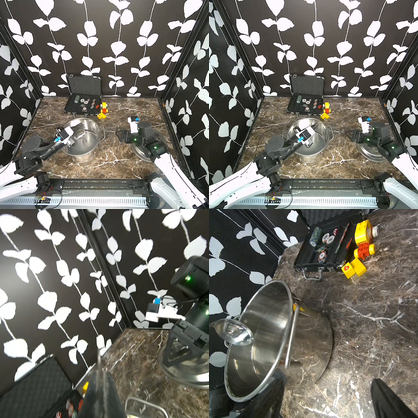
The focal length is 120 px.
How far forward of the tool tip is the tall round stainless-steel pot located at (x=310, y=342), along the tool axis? 13.9 centimetres
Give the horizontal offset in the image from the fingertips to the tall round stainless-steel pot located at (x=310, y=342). left: 3.5 centimetres
